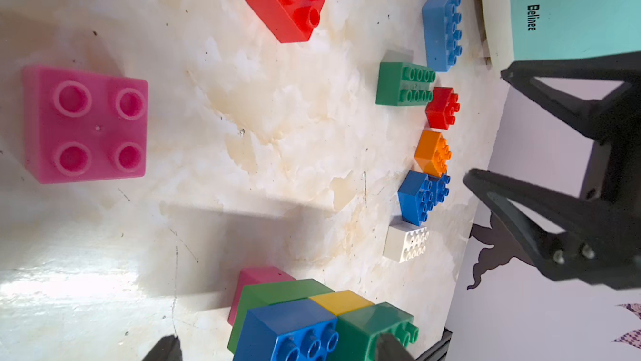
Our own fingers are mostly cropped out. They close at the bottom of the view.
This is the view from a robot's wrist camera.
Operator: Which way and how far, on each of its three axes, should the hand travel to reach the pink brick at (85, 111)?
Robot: 5.3 centimetres to the left, then 6.2 centimetres up, then 2.5 centimetres forward
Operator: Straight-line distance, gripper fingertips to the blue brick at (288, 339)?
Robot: roughly 3.5 centimetres
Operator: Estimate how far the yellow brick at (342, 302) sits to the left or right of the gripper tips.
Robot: 3.8 centimetres to the right
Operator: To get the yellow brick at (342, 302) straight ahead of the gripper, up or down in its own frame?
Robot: down
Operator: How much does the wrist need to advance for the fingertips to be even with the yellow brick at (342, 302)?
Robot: roughly 6.6 centimetres
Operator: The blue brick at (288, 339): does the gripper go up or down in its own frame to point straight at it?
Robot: down
